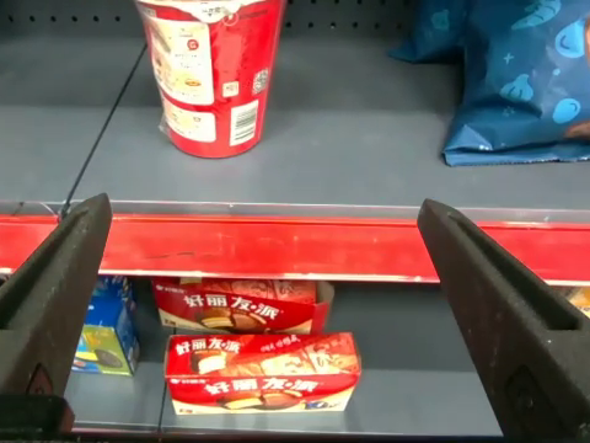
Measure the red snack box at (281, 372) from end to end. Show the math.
True span ≈ 23.0 cm
Edges: (165, 375), (359, 370)
Span in pixels = √((359 - 165)² + (375 - 370)²) = 194 px
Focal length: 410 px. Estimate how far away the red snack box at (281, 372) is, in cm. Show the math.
Distance from the camera = focal length · true span / span in pixels = 410 · 23.0 / 194 = 48.6 cm
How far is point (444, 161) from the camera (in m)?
0.281
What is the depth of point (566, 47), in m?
0.239
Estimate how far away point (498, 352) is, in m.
0.086
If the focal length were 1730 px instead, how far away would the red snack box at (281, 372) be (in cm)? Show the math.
Distance from the camera = focal length · true span / span in pixels = 1730 · 23.0 / 194 = 205.1 cm
